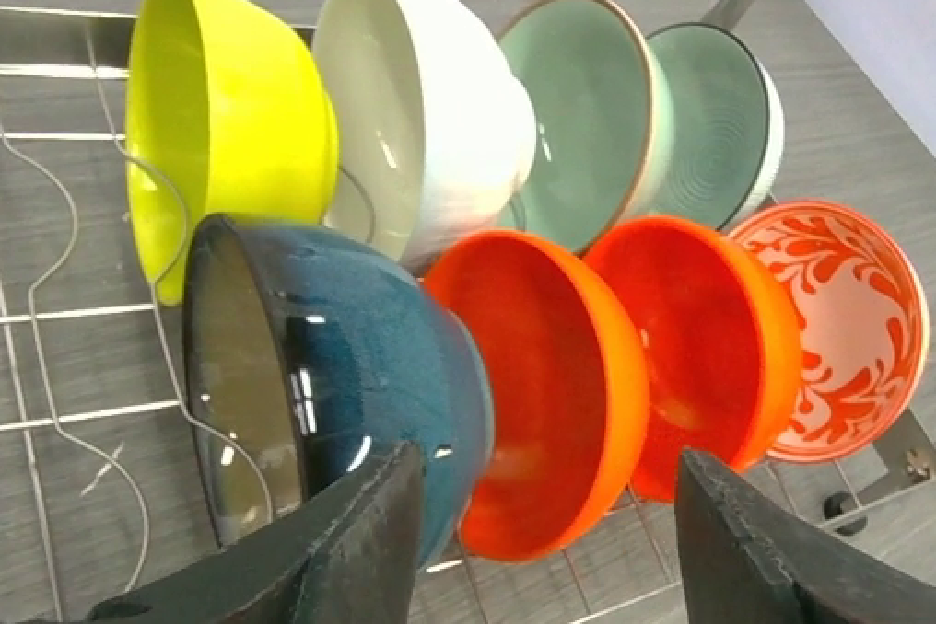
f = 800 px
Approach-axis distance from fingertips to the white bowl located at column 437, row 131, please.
The white bowl located at column 437, row 131: 15.6 centimeters.
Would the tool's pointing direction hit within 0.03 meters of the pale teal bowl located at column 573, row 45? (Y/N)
N
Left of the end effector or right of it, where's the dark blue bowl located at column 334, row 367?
It's left for the dark blue bowl located at column 334, row 367.
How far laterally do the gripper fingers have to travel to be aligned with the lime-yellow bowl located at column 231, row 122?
9.5 centimeters left, more or less.
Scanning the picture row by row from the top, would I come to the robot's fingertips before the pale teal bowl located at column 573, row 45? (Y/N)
N.
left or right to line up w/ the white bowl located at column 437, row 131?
I'd say left.
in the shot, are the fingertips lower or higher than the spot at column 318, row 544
The fingertips are higher in the shot.
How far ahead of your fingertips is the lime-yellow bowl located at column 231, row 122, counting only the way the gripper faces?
12.6 centimeters.
